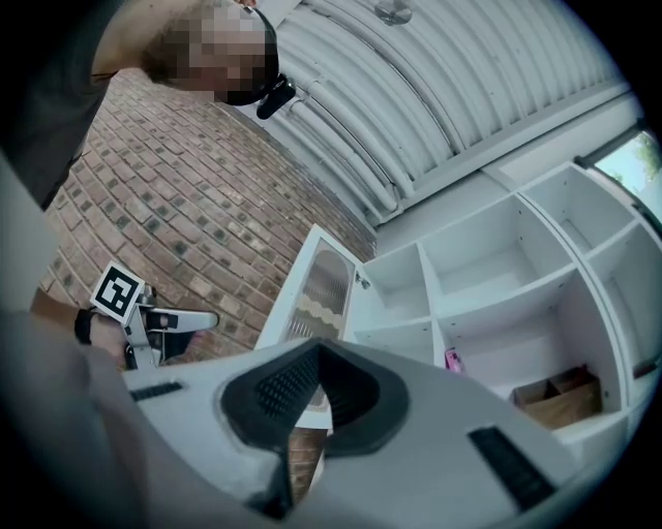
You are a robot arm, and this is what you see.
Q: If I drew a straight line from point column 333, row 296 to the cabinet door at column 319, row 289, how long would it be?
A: 65 mm
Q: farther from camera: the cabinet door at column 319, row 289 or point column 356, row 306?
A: point column 356, row 306
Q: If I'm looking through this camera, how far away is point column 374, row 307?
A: 679 mm
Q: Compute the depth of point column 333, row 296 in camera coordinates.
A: 539 mm
